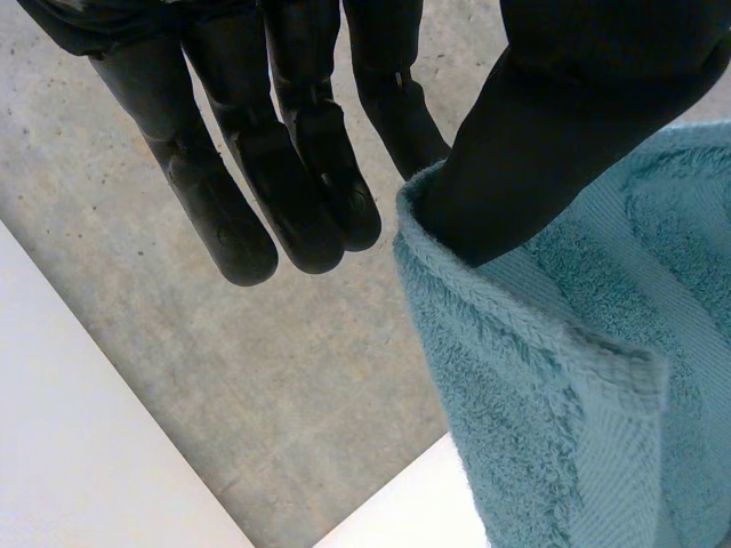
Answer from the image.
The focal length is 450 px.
Query: Estimate depth: the point at column 256, row 488. [centimetres]
Result: 61.3
Query: Estimate depth: the point at column 22, row 53. [centimetres]
Result: 64.4
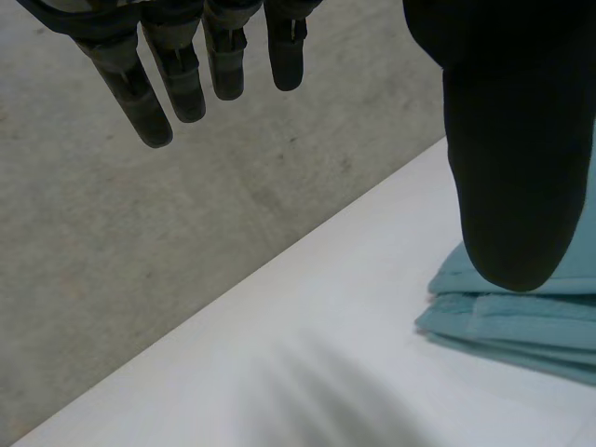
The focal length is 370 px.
Query: Estimate depth: the point at column 199, row 392. [centimetres]
Result: 42.7
Query: Estimate depth: the point at column 69, row 146. [centimetres]
Result: 54.7
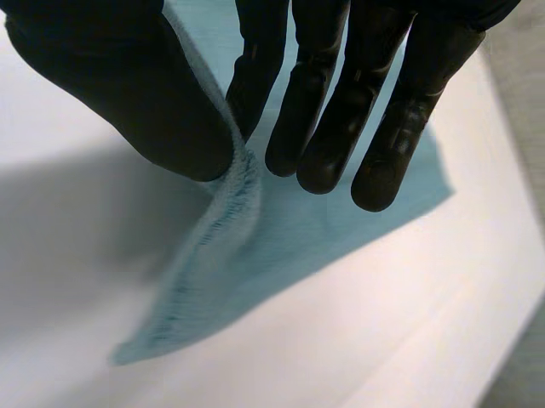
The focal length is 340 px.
Query: Estimate depth: the point at column 327, row 292. [centimetres]
Result: 30.6
Query: Estimate depth: the point at column 365, row 351. [centimetres]
Result: 32.4
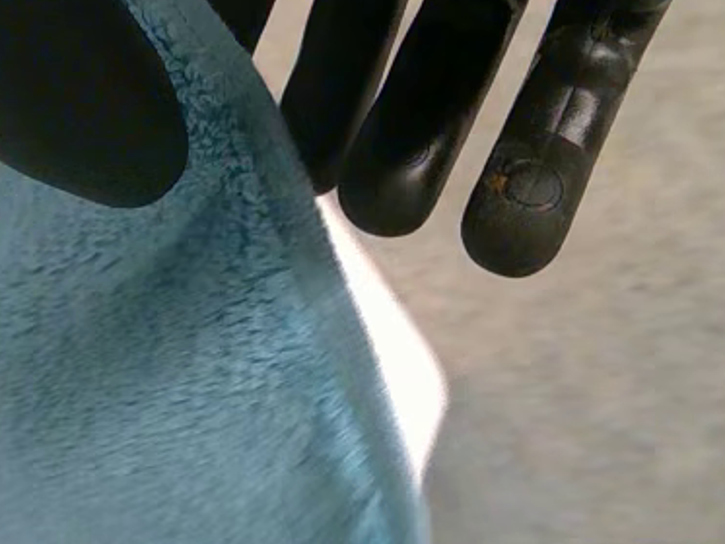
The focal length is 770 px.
Query: Estimate depth: the point at column 582, row 374. [centimetres]
Result: 78.1
Query: Estimate depth: the point at column 700, row 135. [centimetres]
Result: 67.1
